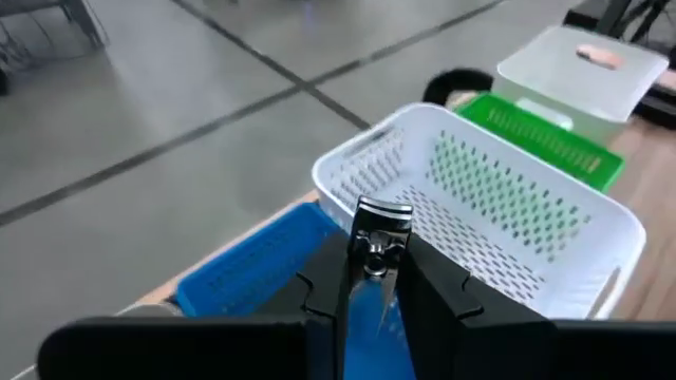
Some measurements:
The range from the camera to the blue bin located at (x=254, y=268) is 25.1 cm.
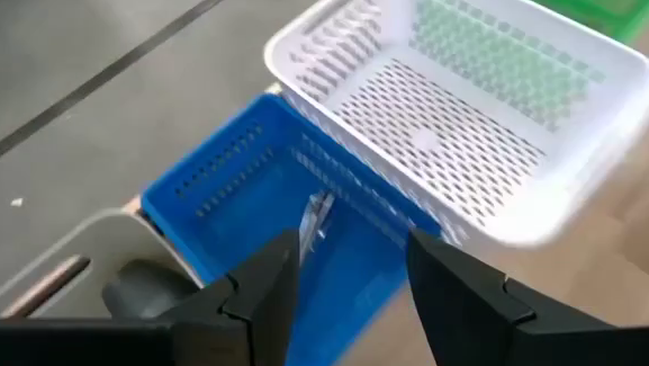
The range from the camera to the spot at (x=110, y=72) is 155.2 cm.
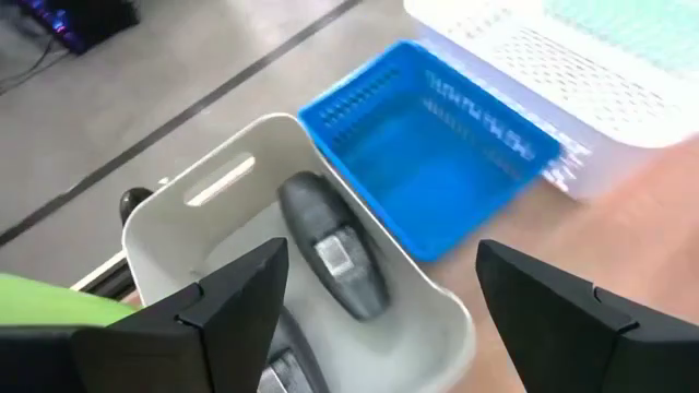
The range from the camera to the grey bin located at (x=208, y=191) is 26.9 cm.
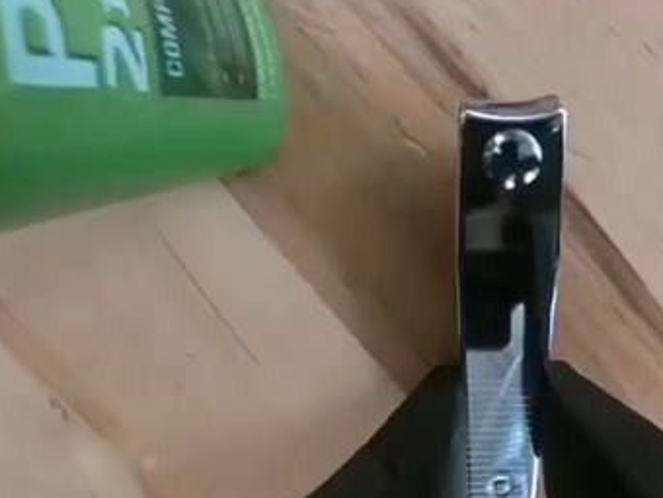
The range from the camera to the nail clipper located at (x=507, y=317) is 8.5 cm.
